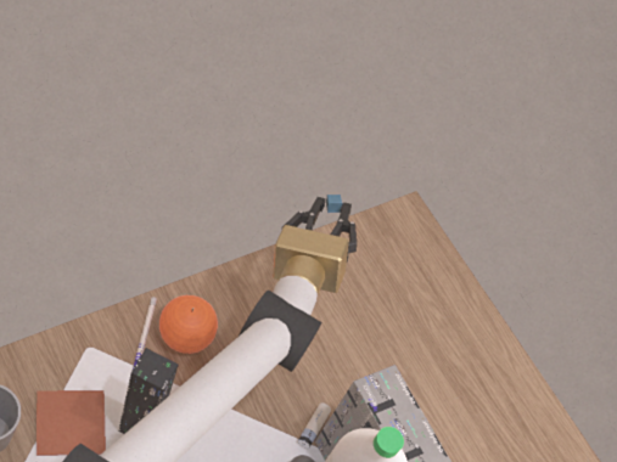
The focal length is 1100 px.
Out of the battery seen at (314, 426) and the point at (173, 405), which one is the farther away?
The battery seen at (314, 426)
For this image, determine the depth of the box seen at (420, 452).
1.31 m
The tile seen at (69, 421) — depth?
1.43 m
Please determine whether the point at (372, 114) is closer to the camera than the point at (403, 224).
No
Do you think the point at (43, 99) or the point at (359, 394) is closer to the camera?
The point at (359, 394)
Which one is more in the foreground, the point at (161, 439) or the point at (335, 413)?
The point at (161, 439)
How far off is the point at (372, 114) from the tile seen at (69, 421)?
1.64 m
